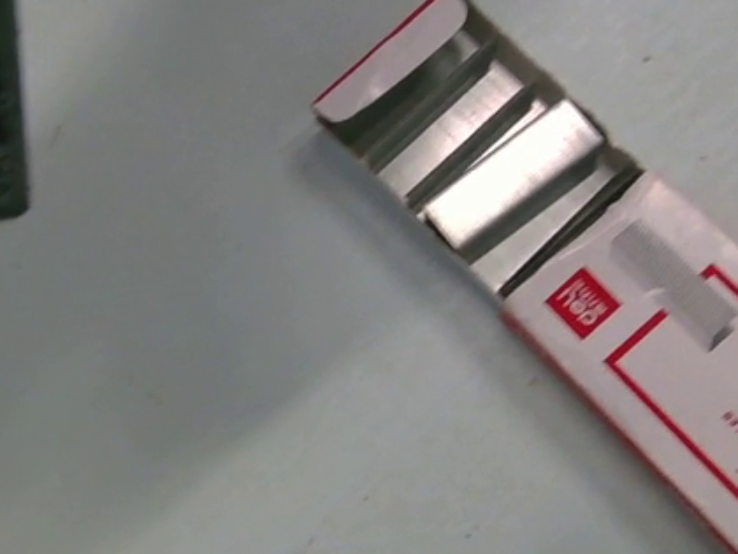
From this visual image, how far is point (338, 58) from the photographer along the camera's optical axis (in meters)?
0.147

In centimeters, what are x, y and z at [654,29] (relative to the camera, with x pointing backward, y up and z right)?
(-12.7, 4.5, 5.2)

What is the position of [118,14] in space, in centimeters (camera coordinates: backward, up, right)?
(-15.6, 6.0, -5.7)

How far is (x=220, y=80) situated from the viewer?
6.06 inches

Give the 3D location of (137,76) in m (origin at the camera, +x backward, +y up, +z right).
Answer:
(-0.158, 0.046, -0.054)

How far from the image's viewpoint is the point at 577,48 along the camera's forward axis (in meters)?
0.133

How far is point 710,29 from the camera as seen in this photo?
0.124 m

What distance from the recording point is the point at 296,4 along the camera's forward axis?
0.147m

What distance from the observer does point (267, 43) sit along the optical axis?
5.91 inches

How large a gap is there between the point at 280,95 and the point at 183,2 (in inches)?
1.19

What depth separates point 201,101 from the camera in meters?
0.156

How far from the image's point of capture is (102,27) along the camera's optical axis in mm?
158

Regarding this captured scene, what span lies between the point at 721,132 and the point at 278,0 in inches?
3.64

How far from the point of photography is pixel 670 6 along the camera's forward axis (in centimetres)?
12.5
